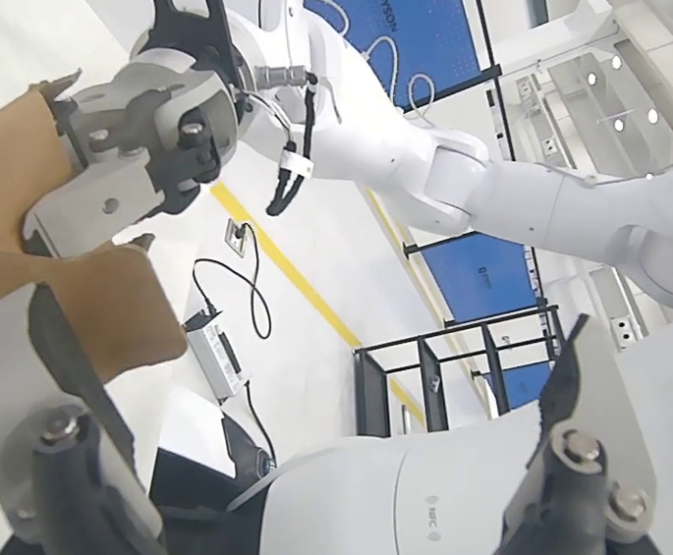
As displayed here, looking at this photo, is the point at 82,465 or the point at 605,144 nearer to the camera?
the point at 82,465

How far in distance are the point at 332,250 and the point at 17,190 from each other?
2.630 metres

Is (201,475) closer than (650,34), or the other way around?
(201,475)

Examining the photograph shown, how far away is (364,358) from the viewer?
266.4 cm

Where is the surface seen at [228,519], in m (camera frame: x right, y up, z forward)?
(-0.192, -0.429, 0.809)

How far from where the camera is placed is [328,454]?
554 mm

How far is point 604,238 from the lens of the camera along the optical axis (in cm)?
47.2

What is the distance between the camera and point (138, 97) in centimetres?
17.9

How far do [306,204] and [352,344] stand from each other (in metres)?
0.820

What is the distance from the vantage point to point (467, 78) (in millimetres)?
3033

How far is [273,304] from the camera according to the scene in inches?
78.69

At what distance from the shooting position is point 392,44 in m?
2.798

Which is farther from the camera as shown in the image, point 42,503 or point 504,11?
point 504,11

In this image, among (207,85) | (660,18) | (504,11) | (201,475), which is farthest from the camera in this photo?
(504,11)

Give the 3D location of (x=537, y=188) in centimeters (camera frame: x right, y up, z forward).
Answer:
(19.9, 8.8, 46.7)

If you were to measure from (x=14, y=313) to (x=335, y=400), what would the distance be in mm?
2267

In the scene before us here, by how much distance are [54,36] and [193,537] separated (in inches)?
29.42

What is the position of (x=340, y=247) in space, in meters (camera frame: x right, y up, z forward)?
(0.023, 0.184, 2.903)

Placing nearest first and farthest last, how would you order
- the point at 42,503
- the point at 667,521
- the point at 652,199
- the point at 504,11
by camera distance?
the point at 42,503 → the point at 667,521 → the point at 652,199 → the point at 504,11

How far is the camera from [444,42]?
2.874m

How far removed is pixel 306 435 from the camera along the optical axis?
195.6cm

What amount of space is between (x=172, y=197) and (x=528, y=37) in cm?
607.9

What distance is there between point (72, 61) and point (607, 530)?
570mm
